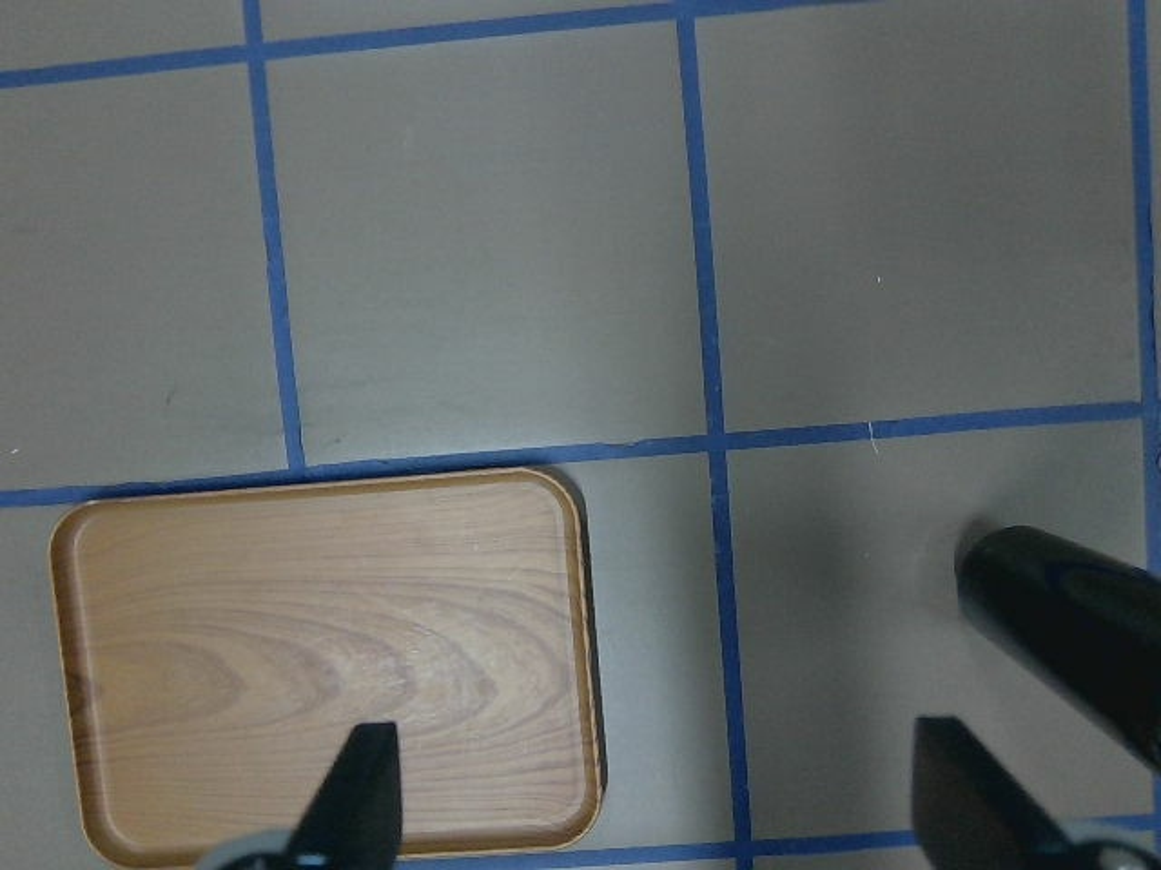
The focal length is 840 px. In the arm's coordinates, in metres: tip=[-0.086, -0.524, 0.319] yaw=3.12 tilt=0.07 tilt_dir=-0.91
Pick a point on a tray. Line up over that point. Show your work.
Tray: at (243, 624)
Where the gripper would land: (632, 507)
Gap right in the image ≈ -0.229 m
Gap up in the image ≈ -0.067 m
Image right, in the arm's axes = (cos(yaw), sin(yaw)) = (cos(3.12), sin(3.12)) = (-1.000, 0.022)
Image up, in the arm's axes = (-sin(yaw), cos(yaw)) = (-0.022, -1.000)
Move = gap right * image right + gap up * image up = -0.229 * (-1.000, 0.022) + (-0.067) * (-0.022, -1.000) = (0.230, 0.062) m
Goal = tip + move = (-0.086, -0.524) + (0.230, 0.062) = (0.144, -0.462) m
Distance to move = sqrt(0.230^2 + 0.062^2) = 0.238 m
Lined up before the move (within 0.02 m)? 0.238 >= 0.02, so no
